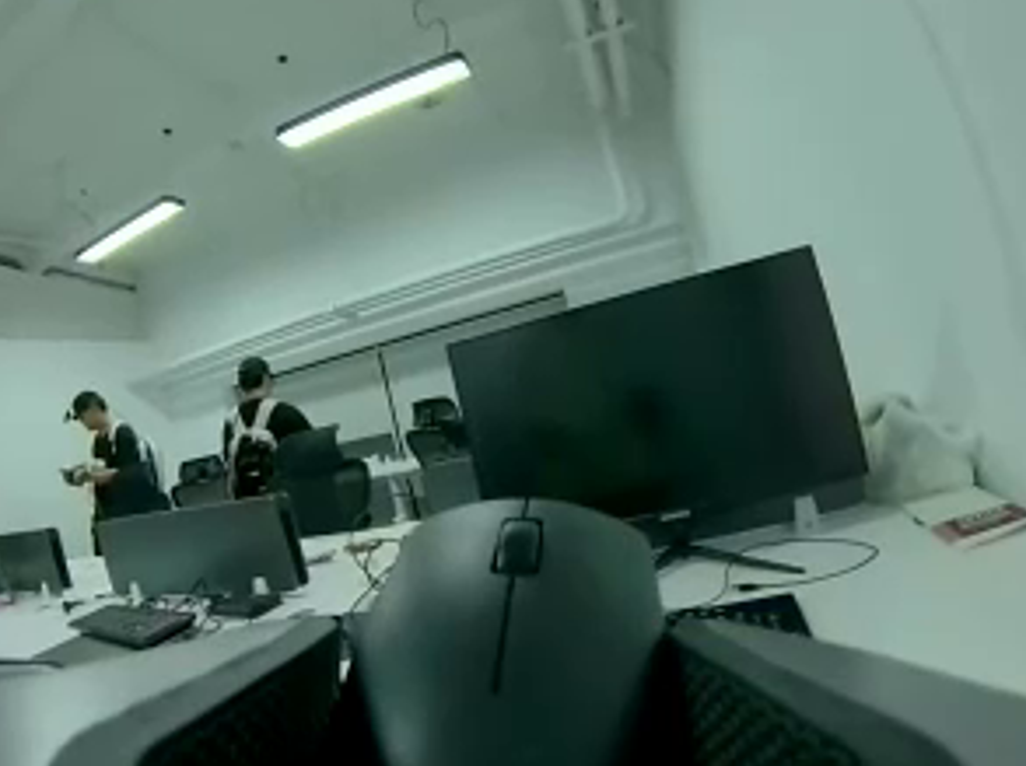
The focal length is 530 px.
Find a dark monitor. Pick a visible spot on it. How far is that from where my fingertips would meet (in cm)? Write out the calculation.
Where the fingertips would meet: pixel (480, 600), depth ≈ 10.7 cm
Dark monitor: pixel (695, 396), depth ≈ 76.5 cm
Ahead = object depth - fingertip depth = 76.5 - 10.7 = 65.8 cm
Right of the fingertips ≈ 27.9 cm
Down from the fingertips ≈ 1.5 cm
Straight-line distance = √(ahead² + right² + down²) = √(65.8² + 27.9² + 1.5²) = 71.5 cm
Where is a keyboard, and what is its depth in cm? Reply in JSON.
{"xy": [134, 627], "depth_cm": 90.2}
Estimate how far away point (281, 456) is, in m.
1.881
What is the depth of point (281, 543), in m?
1.101
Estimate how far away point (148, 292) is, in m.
4.426
